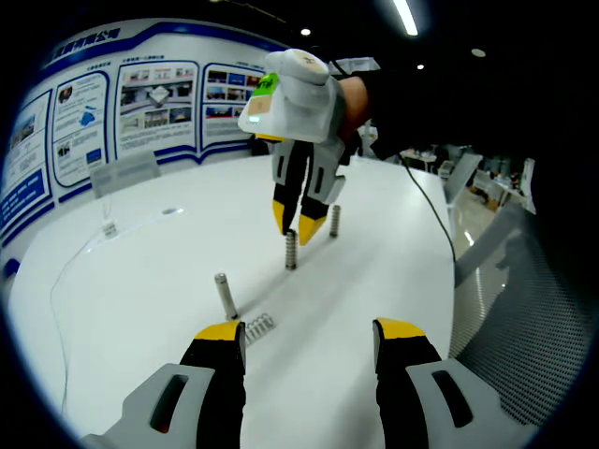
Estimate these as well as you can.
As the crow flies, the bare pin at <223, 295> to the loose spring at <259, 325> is 4.8 cm.
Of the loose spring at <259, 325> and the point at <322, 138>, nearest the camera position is the point at <322, 138>.
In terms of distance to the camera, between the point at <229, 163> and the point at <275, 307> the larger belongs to the point at <229, 163>.
